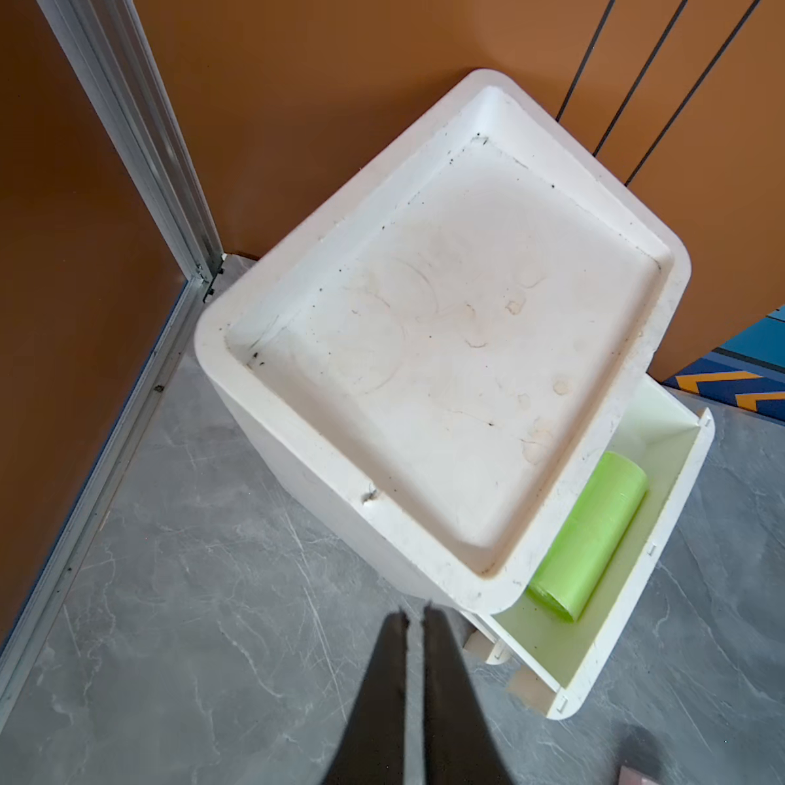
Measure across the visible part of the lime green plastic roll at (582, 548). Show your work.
True size ≈ 13.6 cm
Edge pixels: (549, 609), (630, 461)
Apparent size = √((630 − 549)² + (609 − 461)²) = 169 px
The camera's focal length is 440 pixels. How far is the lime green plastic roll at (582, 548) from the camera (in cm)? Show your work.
Distance from the camera = focal length × true size ÷ apparent size = 440 × 13.6 ÷ 169 = 35.4 cm
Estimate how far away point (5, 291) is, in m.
0.32
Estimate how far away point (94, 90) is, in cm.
34.9
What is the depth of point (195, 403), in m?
0.47
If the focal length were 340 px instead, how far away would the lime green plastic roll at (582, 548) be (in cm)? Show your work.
Distance from the camera = focal length × true size ÷ apparent size = 340 × 13.6 ÷ 169 = 27.4 cm
